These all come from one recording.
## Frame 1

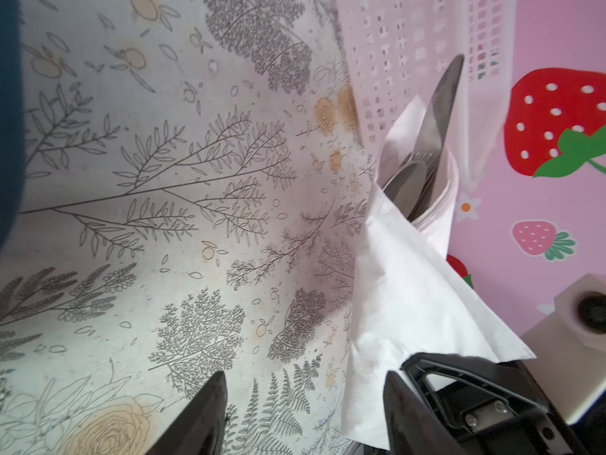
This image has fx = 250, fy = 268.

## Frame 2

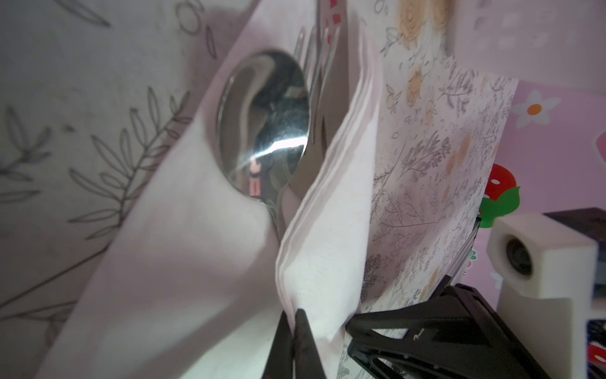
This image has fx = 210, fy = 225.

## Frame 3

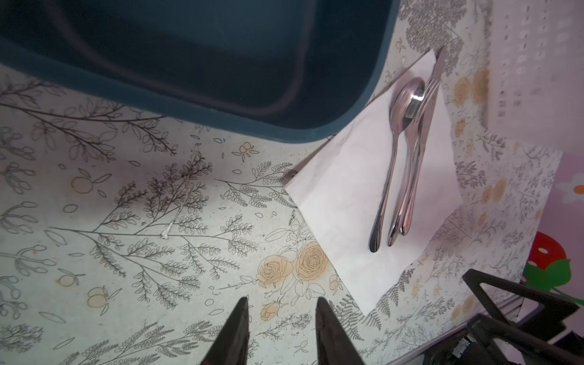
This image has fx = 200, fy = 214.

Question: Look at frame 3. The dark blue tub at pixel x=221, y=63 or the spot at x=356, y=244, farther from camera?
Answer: spot at x=356, y=244

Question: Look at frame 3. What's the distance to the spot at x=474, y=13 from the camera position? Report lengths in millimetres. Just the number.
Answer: 218

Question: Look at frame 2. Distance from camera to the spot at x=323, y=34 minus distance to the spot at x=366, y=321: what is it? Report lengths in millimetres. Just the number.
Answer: -70

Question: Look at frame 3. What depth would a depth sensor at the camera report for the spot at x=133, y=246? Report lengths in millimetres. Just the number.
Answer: 131

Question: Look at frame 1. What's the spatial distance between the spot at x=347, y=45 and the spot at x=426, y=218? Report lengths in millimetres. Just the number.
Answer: 179

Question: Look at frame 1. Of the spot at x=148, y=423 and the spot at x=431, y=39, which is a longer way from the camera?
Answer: spot at x=431, y=39

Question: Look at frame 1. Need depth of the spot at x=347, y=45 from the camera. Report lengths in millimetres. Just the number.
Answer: 228

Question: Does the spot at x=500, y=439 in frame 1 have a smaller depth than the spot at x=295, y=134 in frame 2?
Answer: no

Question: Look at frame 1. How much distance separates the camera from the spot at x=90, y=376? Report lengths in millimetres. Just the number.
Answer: 115

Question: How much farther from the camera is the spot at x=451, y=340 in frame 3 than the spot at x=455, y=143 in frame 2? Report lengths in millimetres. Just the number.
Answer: 133

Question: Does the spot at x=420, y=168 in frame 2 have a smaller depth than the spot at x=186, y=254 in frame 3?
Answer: no

